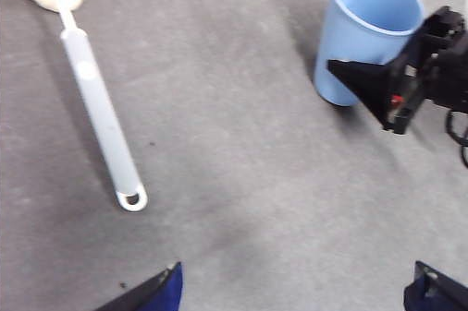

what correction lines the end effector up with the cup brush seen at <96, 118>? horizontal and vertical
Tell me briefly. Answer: 160 millimetres left and 9 millimetres up.
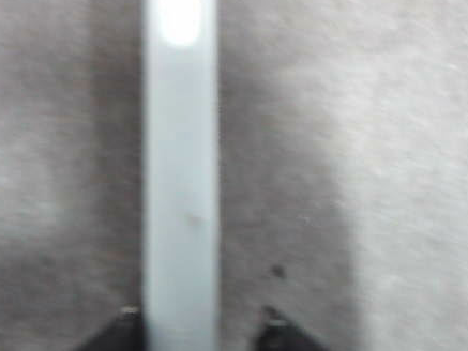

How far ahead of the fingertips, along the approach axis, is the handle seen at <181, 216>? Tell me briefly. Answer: Looks like 5 millimetres.
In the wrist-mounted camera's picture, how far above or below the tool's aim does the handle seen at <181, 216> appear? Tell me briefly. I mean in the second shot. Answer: About 29 millimetres up.
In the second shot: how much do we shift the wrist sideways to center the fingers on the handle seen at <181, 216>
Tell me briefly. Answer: 5 millimetres left, approximately.
